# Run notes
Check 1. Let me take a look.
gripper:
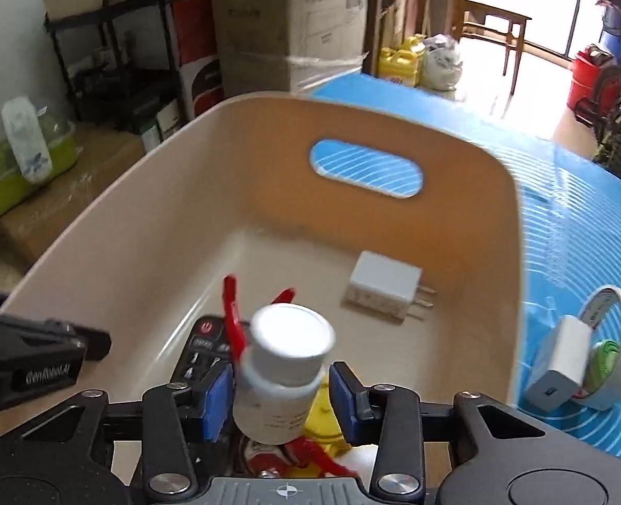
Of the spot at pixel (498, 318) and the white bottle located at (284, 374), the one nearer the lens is the white bottle located at (284, 374).
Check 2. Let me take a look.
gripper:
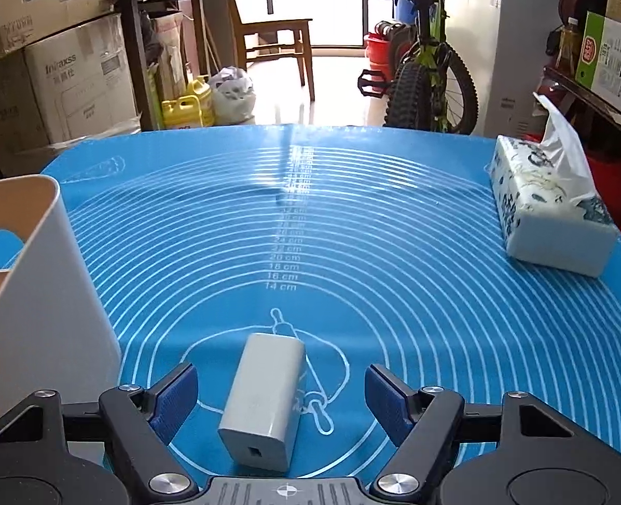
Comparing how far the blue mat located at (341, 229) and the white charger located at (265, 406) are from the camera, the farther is the blue mat.
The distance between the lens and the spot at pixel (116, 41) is 0.882 m.
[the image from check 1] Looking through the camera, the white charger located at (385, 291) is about 0.260 m away.
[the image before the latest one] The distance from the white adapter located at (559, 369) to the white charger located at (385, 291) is 0.130 m.
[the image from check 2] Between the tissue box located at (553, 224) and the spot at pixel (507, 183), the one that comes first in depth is the tissue box located at (553, 224).
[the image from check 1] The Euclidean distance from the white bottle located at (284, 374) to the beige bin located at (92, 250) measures 0.128 m.
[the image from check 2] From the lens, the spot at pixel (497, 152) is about 0.333 m away.
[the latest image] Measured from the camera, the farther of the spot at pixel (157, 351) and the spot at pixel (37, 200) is the spot at pixel (157, 351).
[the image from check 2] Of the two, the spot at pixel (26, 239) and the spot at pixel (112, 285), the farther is the spot at pixel (112, 285).
